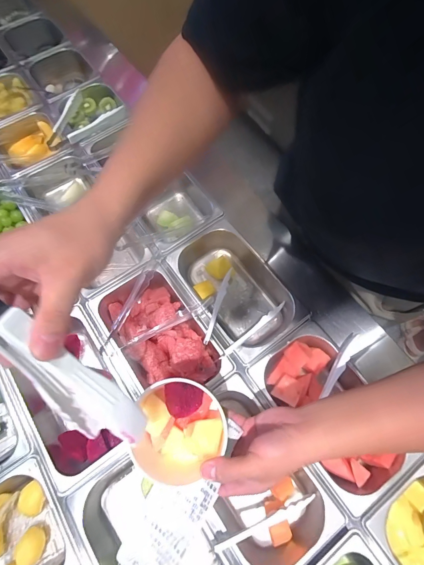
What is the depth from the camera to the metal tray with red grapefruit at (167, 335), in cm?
54.6
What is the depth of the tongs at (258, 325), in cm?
54.2
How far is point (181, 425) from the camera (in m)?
0.324
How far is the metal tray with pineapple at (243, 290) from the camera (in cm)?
59.4
